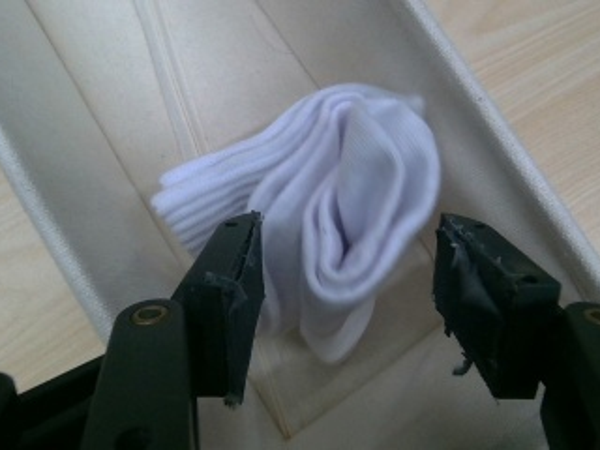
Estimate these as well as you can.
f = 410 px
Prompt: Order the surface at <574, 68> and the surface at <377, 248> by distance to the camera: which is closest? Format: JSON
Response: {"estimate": "surface at <377, 248>"}

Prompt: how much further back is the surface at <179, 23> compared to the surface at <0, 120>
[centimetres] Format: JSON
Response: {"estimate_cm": 11.0}

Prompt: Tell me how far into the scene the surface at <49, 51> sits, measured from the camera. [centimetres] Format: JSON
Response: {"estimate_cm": 19.5}

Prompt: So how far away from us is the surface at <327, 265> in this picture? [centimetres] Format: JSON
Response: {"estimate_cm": 12.8}

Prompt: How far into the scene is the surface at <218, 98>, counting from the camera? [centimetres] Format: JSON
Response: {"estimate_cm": 19.9}

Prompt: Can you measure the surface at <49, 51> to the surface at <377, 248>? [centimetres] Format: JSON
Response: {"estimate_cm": 18.2}

